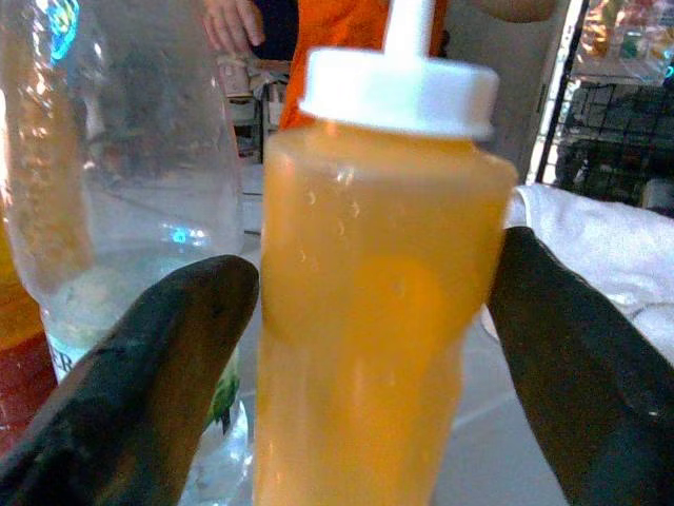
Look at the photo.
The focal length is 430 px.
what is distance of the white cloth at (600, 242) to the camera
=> 33.7 cm
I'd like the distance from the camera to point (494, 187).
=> 7.3 cm
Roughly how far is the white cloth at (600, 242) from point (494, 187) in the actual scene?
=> 32.2 cm
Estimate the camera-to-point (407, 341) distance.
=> 8.1 cm
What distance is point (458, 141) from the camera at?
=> 7.3 cm
